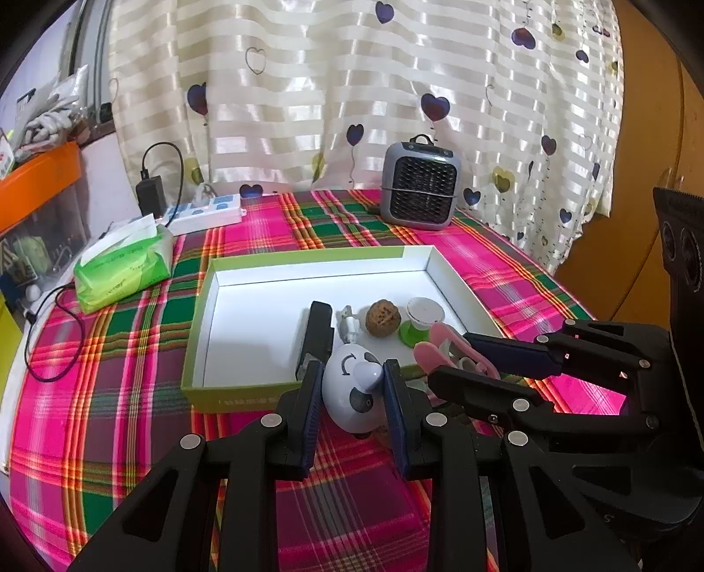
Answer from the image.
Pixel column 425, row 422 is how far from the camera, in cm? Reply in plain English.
The estimated depth of pixel column 425, row 422 from the camera is 7.6 centimetres.
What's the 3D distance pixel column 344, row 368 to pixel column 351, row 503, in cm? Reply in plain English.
The distance from pixel column 344, row 368 to pixel column 351, row 503 is 9.3 centimetres.
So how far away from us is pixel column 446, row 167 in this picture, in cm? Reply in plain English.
Pixel column 446, row 167 has a depth from the camera of 34.0 centimetres.
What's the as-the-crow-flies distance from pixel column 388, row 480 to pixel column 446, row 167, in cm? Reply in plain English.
Pixel column 446, row 167 lies at a distance from pixel column 388, row 480 of about 37.9 centimetres.
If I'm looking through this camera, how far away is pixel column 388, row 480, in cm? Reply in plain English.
As far as I can tell, pixel column 388, row 480 is 14.1 centimetres from the camera.
